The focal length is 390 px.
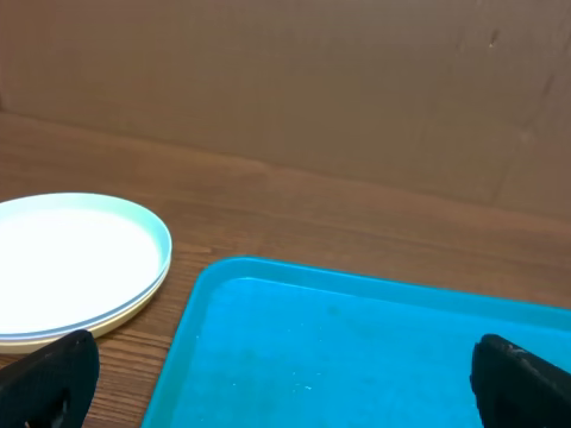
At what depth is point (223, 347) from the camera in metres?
0.291

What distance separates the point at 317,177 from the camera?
0.598 meters

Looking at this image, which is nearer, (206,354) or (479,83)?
(206,354)

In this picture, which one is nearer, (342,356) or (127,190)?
(342,356)

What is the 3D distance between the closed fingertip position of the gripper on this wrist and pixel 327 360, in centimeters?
22.0

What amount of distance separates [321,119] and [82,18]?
14.28 inches

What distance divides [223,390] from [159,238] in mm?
153

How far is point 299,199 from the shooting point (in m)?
0.526

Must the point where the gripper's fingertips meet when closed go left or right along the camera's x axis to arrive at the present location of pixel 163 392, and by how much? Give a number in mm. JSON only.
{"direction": "left", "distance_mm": 76}

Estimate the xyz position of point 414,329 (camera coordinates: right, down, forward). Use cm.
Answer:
(11.5, 10.3, 34.3)

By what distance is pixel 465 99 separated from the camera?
55.3 centimetres

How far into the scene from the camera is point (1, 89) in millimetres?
588

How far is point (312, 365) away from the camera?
0.953ft

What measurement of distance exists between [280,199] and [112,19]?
0.340 meters

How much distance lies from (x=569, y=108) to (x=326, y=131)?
1.148 feet

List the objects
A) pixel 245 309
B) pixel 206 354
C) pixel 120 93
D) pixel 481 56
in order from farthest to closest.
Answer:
pixel 120 93, pixel 481 56, pixel 245 309, pixel 206 354

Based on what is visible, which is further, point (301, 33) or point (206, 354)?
point (301, 33)

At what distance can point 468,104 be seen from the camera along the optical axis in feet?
1.822

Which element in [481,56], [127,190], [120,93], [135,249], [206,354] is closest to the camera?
[206,354]

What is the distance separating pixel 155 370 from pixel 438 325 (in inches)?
9.69

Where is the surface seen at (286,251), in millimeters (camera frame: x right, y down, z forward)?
(1, 40, 416)

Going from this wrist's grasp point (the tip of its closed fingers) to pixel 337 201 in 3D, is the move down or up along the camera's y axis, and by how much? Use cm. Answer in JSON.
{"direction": "up", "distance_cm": 5.1}

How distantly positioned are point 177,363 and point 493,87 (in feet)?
1.773

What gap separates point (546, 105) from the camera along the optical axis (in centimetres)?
55.0

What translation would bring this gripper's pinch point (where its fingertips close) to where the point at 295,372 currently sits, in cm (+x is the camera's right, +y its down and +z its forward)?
(0.8, 8.3, 18.7)

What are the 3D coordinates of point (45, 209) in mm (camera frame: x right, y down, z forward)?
(-235, -4, 376)

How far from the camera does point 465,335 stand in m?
0.346
